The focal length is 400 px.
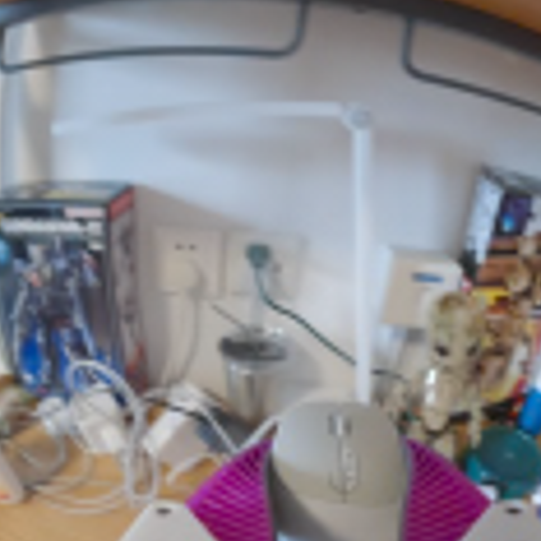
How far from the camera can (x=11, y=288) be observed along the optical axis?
1.628ft

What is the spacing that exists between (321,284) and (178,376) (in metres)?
0.290

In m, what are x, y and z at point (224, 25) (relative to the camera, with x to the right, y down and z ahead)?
(-0.068, -0.299, 0.430)

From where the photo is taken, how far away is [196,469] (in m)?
0.512

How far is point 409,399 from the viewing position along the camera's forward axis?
517 mm

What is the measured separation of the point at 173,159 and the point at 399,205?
31.0 cm

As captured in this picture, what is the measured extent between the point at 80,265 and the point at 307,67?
1.227 feet

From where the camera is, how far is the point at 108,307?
504 mm

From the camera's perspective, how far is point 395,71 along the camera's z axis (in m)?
0.451

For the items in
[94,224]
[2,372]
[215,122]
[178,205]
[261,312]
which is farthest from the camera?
[2,372]

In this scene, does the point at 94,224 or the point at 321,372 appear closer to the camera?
the point at 94,224

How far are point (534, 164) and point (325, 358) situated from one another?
444mm

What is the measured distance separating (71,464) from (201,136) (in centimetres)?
49.2

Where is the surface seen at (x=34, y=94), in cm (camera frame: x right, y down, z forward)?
(-35.5, -25.3, 46.9)

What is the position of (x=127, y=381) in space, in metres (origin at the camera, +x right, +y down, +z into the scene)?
(-0.218, 0.161, 0.562)

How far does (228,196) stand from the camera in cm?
53.1

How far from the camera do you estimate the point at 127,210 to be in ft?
1.679

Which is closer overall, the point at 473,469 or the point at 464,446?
the point at 473,469

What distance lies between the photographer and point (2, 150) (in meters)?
0.499

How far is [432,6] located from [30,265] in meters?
0.554

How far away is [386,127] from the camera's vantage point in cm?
48.2

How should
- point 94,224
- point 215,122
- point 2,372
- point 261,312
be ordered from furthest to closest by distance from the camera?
point 2,372 → point 261,312 → point 215,122 → point 94,224

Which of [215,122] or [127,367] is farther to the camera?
[127,367]
